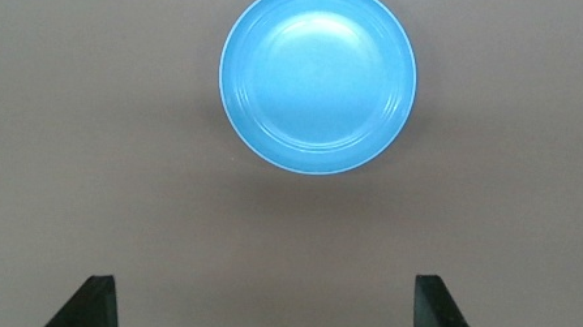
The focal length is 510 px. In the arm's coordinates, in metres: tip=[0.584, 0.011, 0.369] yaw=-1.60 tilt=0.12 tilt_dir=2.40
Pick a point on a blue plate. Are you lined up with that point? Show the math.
Blue plate: at (316, 67)
Spot straight below the gripper: (317, 90)
Offset right in the picture ≈ -0.001 m
Offset up in the picture ≈ 0.024 m
Picture right, in the arm's axes = (cos(yaw), sin(yaw)) = (cos(-1.60), sin(-1.60)) = (-0.029, -1.000)
Picture up, in the arm's axes = (-sin(yaw), cos(yaw)) = (1.000, -0.029)
Move = offset right × picture right + offset up × picture up = -0.001 × (-0.029, -1.000) + 0.024 × (1.000, -0.029) = (0.024, 0.000) m
New position = tip + move = (0.584, 0.011) + (0.024, 0.000) = (0.608, 0.011) m
Distance to move = √(0.024² + 0.000²) = 0.024 m
Lined up (within 0.02 m)? 0.024 ≥ 0.02, so no
